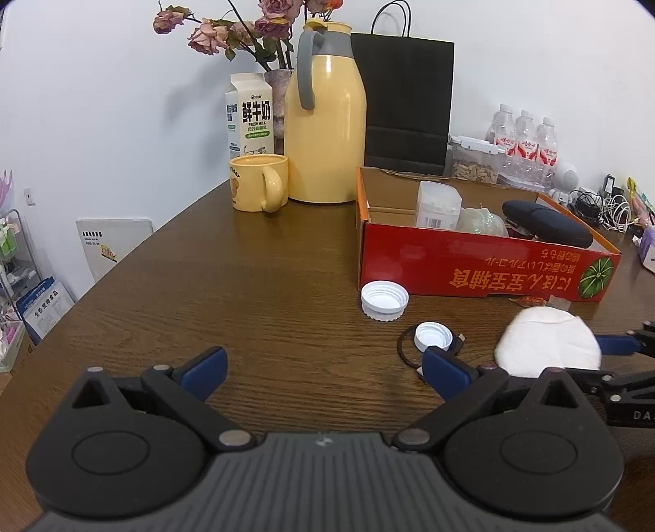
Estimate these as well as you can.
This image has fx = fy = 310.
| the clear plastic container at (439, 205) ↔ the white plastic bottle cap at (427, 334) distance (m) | 0.132 |
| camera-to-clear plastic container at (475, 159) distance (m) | 0.529 |
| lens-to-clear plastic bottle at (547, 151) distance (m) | 0.547 |
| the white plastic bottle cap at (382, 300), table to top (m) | 0.018 |
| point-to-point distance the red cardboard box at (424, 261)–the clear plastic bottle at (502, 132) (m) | 0.547 |
